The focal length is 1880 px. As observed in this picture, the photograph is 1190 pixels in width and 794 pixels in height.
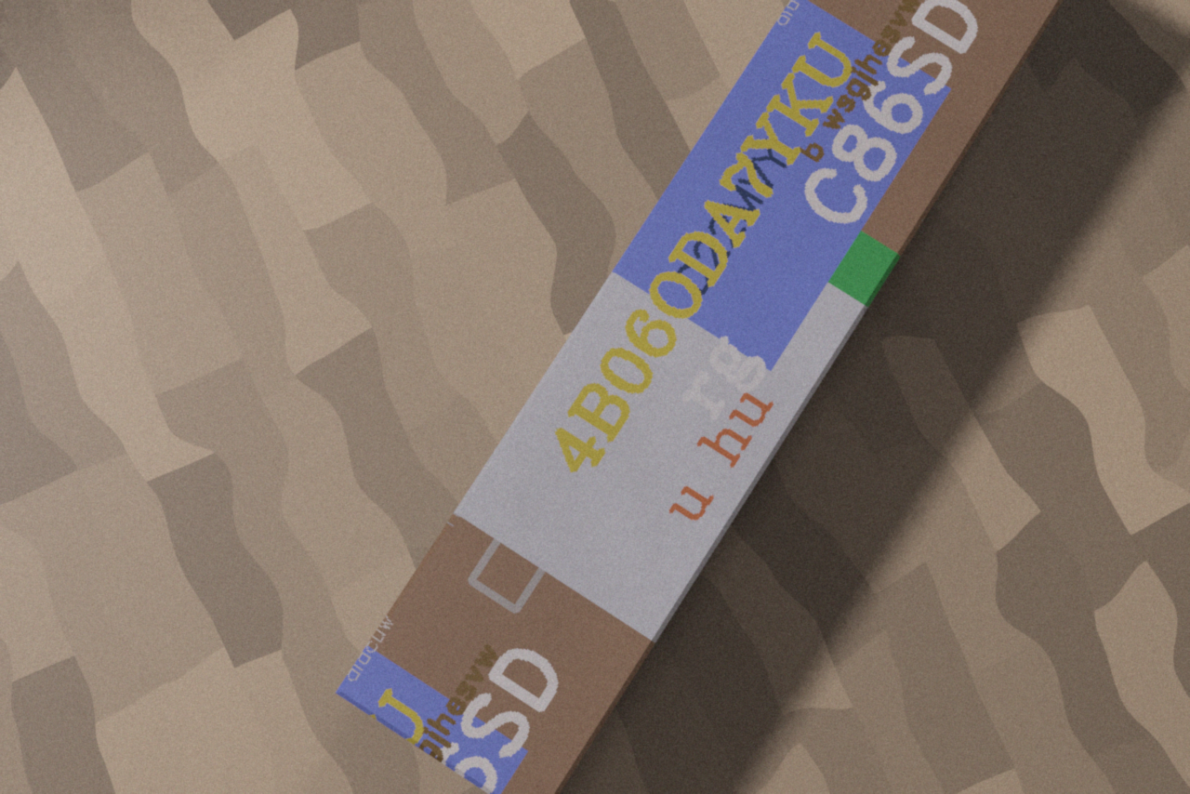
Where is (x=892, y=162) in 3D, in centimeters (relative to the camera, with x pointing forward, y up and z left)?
(32.8, 4.1, -5.2)

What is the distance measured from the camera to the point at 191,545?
1.197 feet

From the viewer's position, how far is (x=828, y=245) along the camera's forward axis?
12.81 inches

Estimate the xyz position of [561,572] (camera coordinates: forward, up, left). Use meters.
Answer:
(0.317, -0.030, 0.006)

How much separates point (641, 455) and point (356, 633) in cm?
7.8

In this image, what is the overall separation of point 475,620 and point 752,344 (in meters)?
0.067

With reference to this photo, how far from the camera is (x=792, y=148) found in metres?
0.328

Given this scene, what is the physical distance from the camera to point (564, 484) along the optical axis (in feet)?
1.047

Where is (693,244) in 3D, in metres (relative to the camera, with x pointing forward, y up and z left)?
(0.325, 0.026, -0.017)

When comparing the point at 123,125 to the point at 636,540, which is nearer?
the point at 636,540

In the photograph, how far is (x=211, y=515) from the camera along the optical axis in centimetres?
36.6

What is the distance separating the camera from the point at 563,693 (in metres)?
0.314

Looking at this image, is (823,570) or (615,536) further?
(823,570)

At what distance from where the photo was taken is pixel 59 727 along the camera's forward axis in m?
0.360

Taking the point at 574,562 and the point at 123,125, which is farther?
the point at 123,125

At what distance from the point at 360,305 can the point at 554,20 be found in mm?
70

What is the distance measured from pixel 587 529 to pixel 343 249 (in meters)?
0.090

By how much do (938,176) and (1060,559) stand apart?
0.280 feet

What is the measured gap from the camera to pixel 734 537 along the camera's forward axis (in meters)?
0.366

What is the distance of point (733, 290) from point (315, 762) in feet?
0.402

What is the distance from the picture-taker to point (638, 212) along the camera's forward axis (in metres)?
0.375
